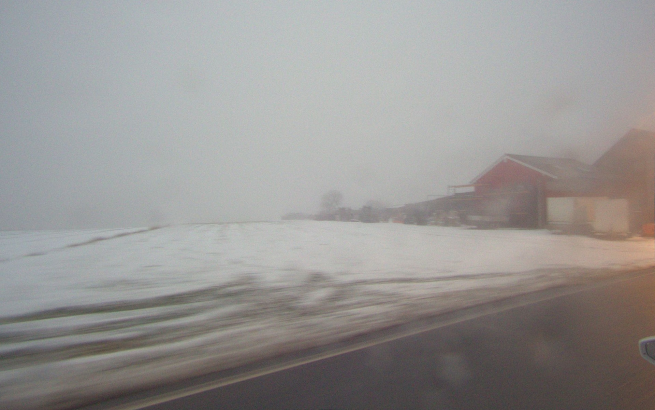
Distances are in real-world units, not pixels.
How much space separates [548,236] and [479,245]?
782 centimetres

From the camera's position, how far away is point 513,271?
27.3ft

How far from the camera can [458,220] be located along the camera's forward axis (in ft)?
113

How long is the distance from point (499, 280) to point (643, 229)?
70.9 feet

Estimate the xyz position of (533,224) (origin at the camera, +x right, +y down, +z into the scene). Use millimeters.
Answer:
(18725, 1526, 30855)

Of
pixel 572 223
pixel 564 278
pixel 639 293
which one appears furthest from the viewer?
pixel 572 223

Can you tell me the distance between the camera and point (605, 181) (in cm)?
3257

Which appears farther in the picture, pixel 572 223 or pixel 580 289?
pixel 572 223

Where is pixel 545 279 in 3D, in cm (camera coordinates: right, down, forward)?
(458, 147, 713)

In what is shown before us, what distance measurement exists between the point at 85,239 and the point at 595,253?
2331cm

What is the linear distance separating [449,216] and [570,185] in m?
11.1

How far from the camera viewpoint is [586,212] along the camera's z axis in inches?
951

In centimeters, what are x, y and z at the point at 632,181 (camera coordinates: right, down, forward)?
(3587, -300, 3985)

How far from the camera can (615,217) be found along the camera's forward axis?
20539 millimetres

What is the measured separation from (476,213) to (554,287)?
2586 cm

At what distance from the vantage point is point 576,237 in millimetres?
19208

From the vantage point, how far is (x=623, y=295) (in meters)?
6.12

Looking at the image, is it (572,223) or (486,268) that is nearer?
(486,268)

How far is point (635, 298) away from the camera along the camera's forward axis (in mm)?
5898

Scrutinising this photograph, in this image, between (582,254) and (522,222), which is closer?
(582,254)

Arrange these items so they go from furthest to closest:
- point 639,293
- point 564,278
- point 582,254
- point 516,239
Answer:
point 516,239 > point 582,254 > point 564,278 > point 639,293

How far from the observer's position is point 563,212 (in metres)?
23.9

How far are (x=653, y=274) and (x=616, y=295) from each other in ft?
10.9
